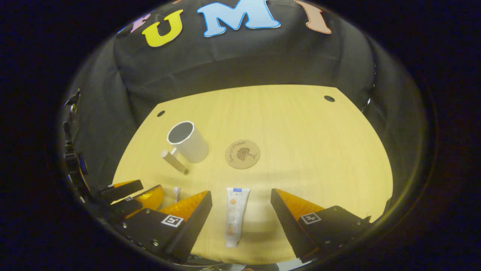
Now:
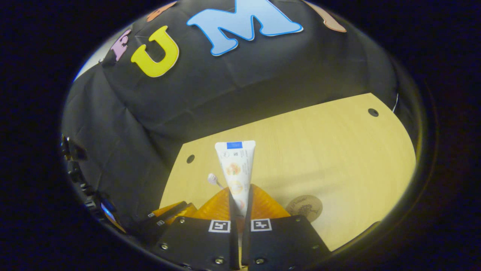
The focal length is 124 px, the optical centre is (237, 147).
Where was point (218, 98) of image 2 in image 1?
[197, 68]
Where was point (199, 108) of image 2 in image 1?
[179, 74]
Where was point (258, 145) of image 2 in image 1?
[217, 105]
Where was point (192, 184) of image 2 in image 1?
[156, 131]
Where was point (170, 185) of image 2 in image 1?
[138, 136]
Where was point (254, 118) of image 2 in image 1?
[221, 88]
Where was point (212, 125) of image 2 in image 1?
[186, 90]
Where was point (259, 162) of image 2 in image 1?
[213, 114]
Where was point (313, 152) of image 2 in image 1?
[258, 112]
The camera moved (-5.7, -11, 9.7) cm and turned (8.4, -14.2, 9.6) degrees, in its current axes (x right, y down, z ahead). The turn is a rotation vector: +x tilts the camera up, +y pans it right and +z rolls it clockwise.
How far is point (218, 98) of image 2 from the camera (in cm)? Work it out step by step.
In image 1: (197, 68)
Lens distortion: too large to triangulate
Depth ≈ 47.6 cm
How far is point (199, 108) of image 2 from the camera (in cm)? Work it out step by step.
In image 1: (179, 74)
Lens distortion: too large to triangulate
Depth ≈ 53.5 cm
